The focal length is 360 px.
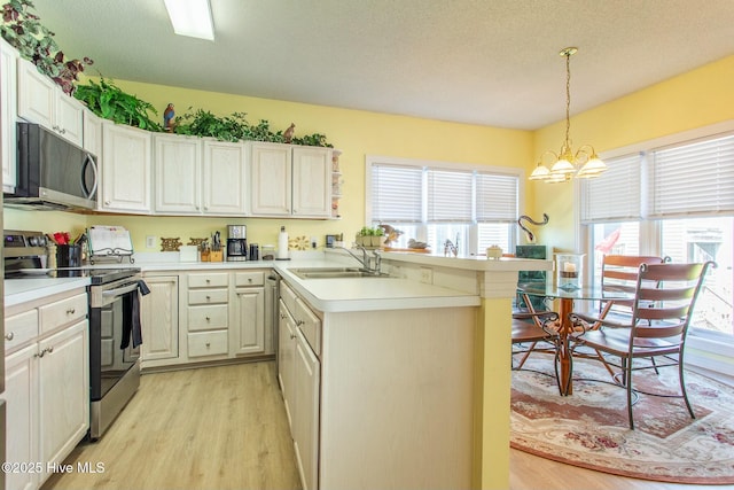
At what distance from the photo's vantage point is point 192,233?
12.2ft

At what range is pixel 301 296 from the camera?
1775mm

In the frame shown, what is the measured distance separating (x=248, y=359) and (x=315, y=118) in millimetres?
2727

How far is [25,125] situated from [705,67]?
16.9 ft

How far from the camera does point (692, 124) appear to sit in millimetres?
3270

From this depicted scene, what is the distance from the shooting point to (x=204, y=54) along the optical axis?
302 centimetres

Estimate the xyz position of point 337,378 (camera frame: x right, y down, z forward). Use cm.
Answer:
(-11, 50, 135)

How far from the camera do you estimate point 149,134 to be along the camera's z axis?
327cm

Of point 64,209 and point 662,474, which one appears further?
point 64,209

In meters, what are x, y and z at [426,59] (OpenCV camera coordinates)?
(0.51, -1.61, 3.09)

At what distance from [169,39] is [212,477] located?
121 inches

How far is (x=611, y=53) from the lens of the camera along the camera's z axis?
2.96 m

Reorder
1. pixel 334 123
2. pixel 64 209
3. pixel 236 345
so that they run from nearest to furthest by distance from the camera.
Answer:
pixel 64 209 → pixel 236 345 → pixel 334 123

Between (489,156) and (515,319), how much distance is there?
265cm

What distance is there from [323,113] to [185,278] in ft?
7.79

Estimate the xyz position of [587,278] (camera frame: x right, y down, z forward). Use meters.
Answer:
(2.69, 0.40, 4.33)

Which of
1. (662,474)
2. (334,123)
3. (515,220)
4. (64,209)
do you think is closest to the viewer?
(662,474)

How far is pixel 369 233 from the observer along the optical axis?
2535mm

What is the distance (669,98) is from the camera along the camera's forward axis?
3.45 m

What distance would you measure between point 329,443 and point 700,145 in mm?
4065

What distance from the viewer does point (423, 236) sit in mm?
4629

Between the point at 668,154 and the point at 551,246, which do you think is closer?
the point at 668,154

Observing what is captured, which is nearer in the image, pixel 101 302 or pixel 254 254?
pixel 101 302
